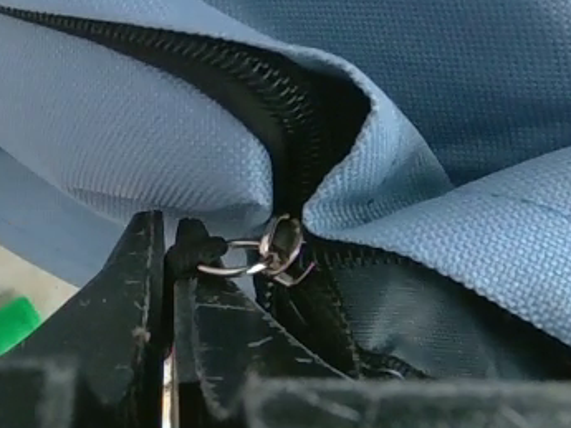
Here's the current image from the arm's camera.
[request] Could you work out the distance between the backpack at (479,65) and the spot at (179,192)? A rough figure will do.
[reply] 57 millimeters.
[request] Depth estimate for the backpack at (479,65), please. A rough figure will do.
[reply] 130 millimeters.
[request] Estimate the camera's range to the spot at (156,136). A rough figure will do.
[reply] 125 millimeters.
[request] How far does the camera sit from the spot at (528,222)? A rough figure will do.
[reply] 109 millimeters.
[request] Does the spot at (179,192) lie farther from the camera than the spot at (187,339)? (Y/N)
[reply] Y.
